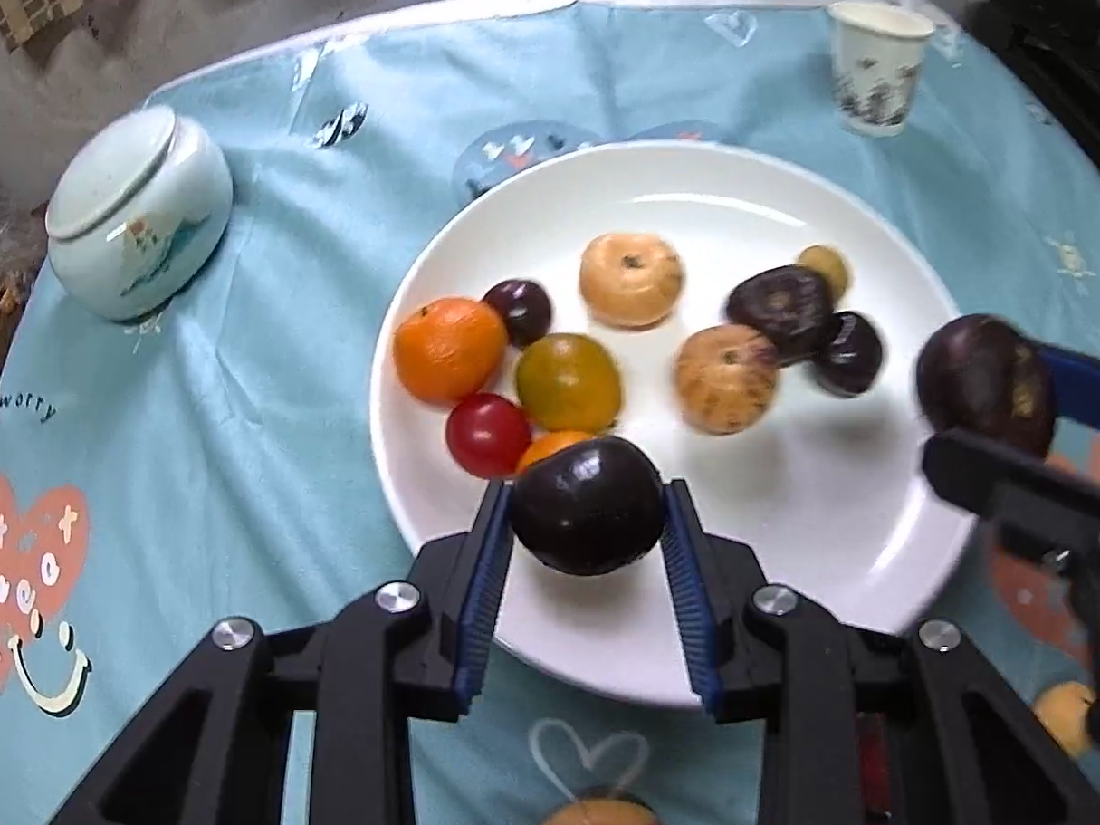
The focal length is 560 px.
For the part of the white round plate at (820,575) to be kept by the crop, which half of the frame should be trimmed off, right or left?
left
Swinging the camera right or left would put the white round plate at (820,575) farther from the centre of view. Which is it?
left
